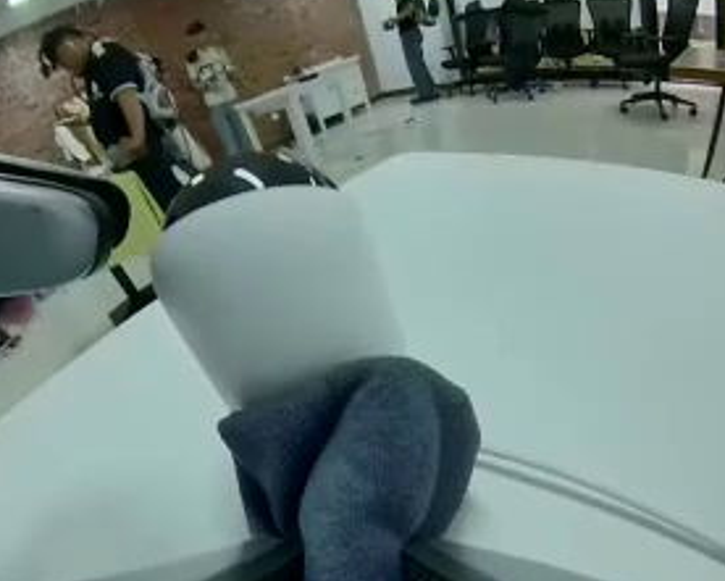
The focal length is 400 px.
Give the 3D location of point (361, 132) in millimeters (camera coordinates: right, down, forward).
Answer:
(-13, -1718, 4261)

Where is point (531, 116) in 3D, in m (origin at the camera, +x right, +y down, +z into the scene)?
(1.499, -1.579, 3.341)

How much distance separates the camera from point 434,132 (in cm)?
358.8

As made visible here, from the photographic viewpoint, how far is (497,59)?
4.223 m

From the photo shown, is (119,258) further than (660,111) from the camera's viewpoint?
No

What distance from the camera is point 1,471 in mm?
201

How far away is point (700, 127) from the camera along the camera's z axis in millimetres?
2354

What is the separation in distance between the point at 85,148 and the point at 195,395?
4.211 metres

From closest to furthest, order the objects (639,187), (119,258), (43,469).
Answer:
(43,469), (639,187), (119,258)

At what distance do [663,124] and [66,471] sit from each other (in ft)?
12.002

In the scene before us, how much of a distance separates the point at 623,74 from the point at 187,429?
194.40 inches

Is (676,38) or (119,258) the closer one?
(119,258)

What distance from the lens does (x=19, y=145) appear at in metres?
3.169

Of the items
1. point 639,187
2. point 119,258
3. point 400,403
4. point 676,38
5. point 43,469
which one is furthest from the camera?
point 676,38

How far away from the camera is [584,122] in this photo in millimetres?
2939

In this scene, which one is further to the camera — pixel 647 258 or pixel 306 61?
pixel 306 61

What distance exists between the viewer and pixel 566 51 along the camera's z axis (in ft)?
13.184

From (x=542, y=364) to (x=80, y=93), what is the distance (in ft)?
15.860

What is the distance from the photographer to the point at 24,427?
9.24 inches

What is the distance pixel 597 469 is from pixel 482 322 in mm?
96

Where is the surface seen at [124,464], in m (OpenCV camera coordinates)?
(-0.127, 0.089, 0.179)

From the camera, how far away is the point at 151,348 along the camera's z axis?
26.7 centimetres

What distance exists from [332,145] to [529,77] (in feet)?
7.777
